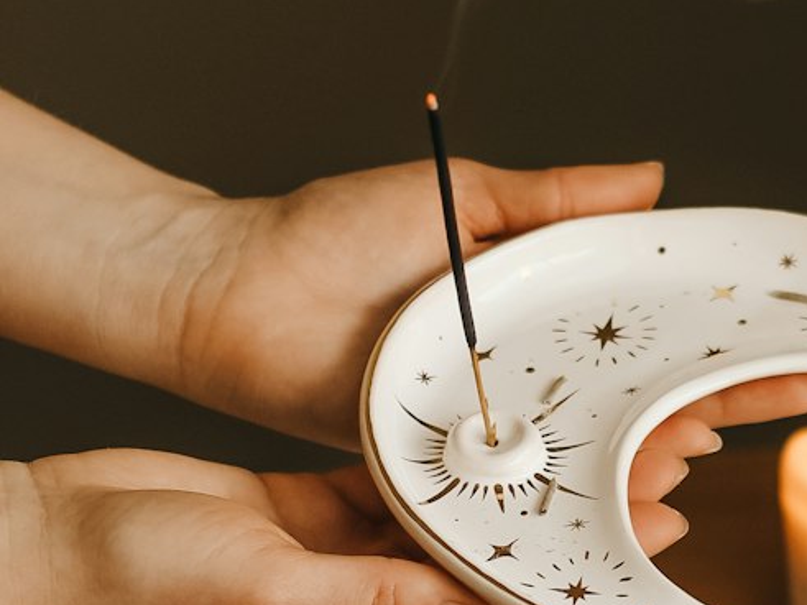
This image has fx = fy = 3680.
Query: How much distance separates the camera from the white ceramic incense holder at pixel column 636, row 370?
Result: 909 millimeters
Query: Distance of the incense stick at pixel column 457, row 258 from the lens?
Result: 887 millimeters
Query: Actual length of the incense stick at pixel column 457, row 258, please.
Result: 84 millimeters
